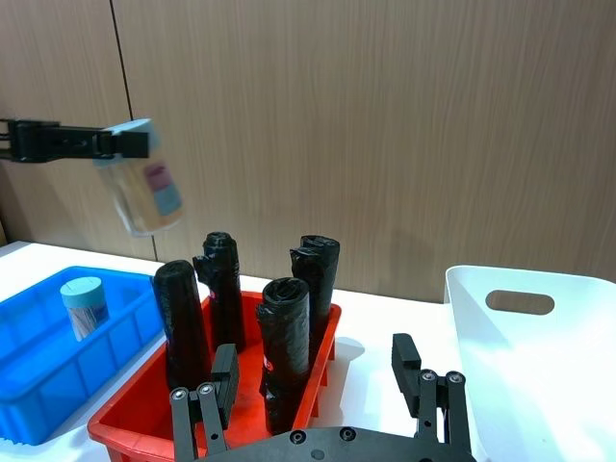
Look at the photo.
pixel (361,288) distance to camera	64 centimeters
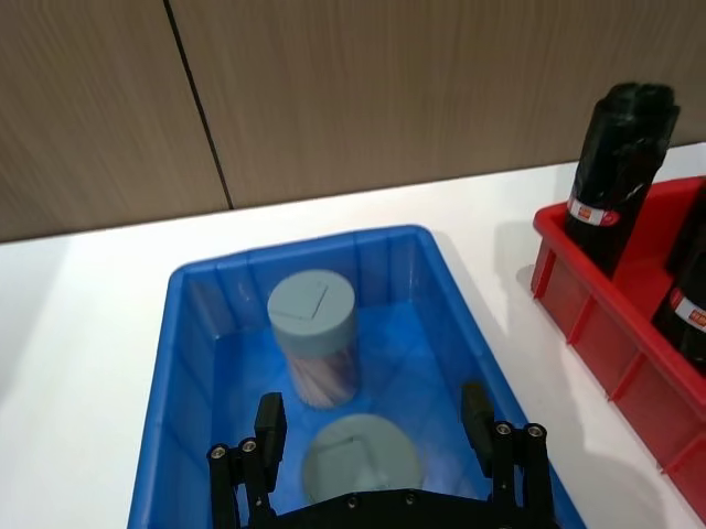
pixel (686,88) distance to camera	46 centimeters
